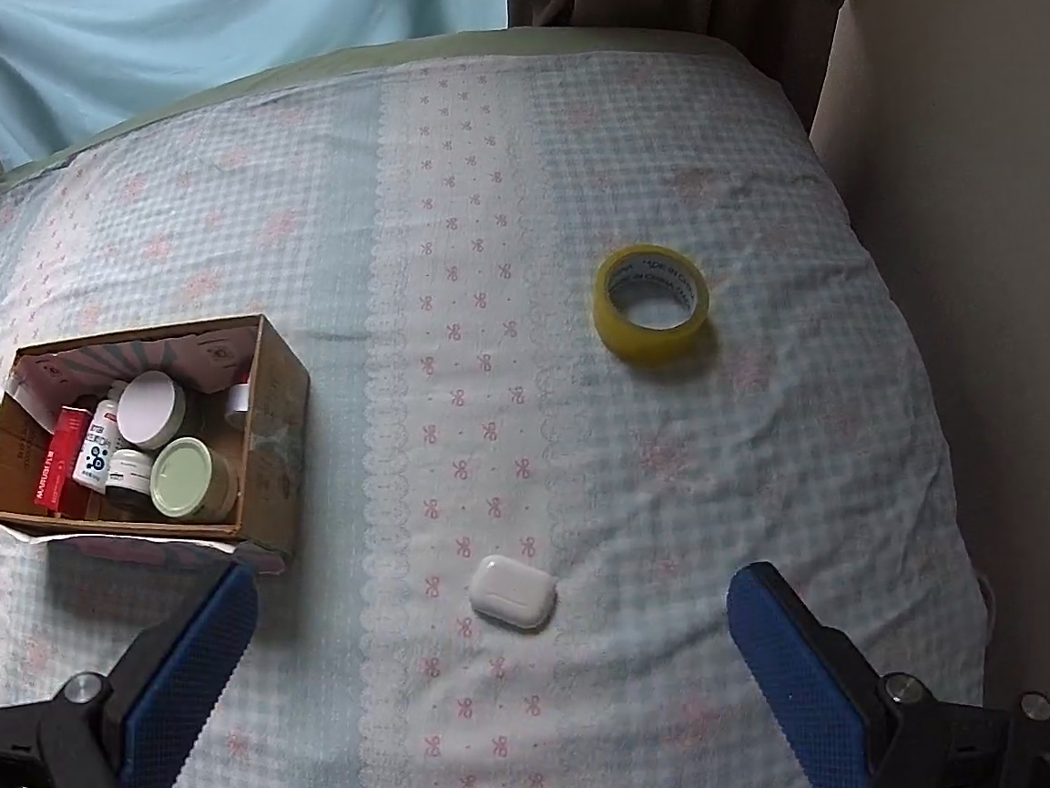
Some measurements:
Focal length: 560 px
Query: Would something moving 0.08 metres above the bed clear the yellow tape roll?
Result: yep
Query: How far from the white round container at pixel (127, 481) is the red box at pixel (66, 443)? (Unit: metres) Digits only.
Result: 0.111
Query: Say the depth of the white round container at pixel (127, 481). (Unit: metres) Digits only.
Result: 0.395
